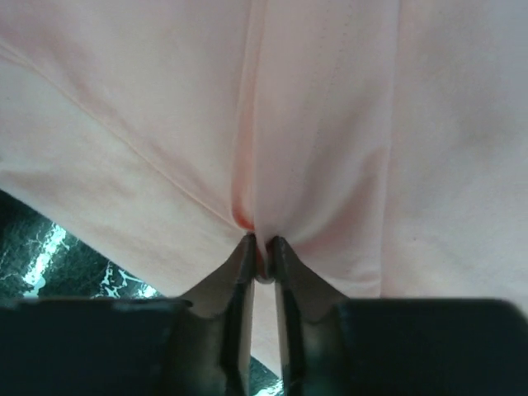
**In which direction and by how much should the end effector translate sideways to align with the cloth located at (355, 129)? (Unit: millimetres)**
Right 36 millimetres.

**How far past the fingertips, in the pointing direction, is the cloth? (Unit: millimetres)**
20 millimetres.

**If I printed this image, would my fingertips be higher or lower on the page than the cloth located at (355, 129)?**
Lower.

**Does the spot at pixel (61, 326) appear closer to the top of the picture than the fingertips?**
No.

